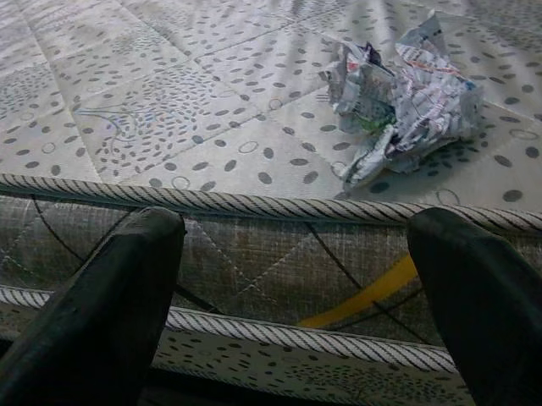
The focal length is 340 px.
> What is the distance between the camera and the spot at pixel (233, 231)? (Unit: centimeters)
15.8 centimeters
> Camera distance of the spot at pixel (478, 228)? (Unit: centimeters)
8.0 centimeters
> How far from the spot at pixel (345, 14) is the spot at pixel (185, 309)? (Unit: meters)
0.271 meters
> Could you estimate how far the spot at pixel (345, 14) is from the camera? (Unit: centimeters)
29.8 centimeters
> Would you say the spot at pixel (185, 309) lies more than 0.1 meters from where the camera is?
Yes
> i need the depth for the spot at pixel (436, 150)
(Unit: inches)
6.5 inches
